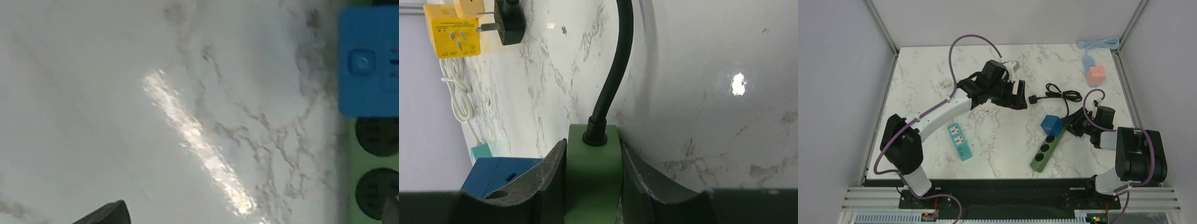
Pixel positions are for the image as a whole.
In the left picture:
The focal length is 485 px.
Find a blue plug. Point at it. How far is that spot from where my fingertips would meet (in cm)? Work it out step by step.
Where the fingertips would meet: pixel (254, 213), depth ≈ 14.9 cm
Blue plug: pixel (394, 61), depth ≈ 25.3 cm
Forward = object depth − fingertip depth = 25.3 − 14.9 = 10.4 cm
Right of the fingertips ≈ 7.2 cm
Down from the fingertips ≈ -6.7 cm
Distance = √(forward² + right² + down²) = √(10.4² + 7.2² + (-6.7)²) = 14.3 cm
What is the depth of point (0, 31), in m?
0.254
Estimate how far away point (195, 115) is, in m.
0.305
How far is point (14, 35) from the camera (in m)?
0.257
